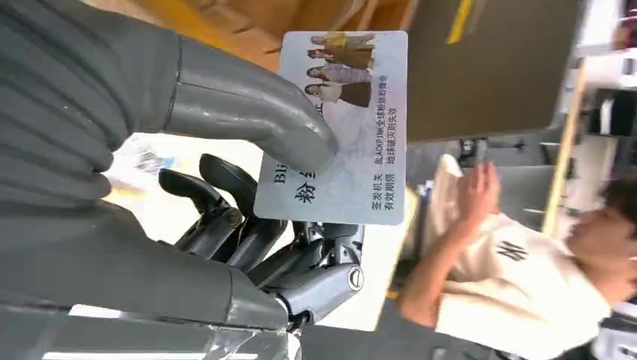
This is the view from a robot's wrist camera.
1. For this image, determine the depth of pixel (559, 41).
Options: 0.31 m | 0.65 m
0.31 m
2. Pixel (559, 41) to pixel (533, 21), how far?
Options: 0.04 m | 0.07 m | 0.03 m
0.04 m
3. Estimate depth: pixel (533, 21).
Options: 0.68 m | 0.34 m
0.34 m
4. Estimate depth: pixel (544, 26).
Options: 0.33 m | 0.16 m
0.33 m
